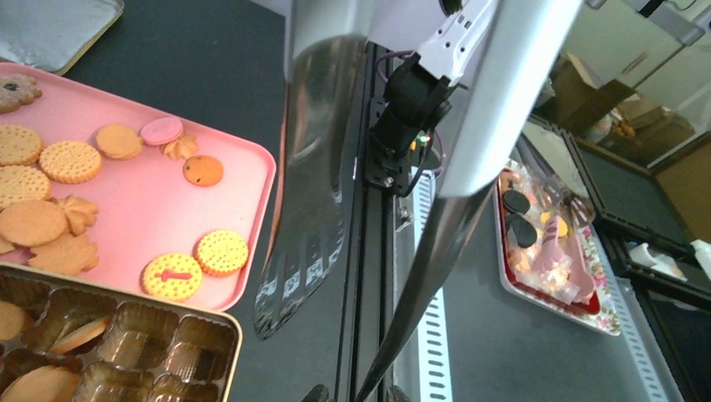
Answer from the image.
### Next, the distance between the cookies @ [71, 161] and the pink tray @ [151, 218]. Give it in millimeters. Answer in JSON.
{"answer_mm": 89}

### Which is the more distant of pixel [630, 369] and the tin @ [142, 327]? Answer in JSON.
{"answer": "pixel [630, 369]"}

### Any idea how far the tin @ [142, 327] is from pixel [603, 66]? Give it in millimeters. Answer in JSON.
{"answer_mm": 3361}

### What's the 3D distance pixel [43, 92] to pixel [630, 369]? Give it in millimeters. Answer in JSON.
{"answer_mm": 817}

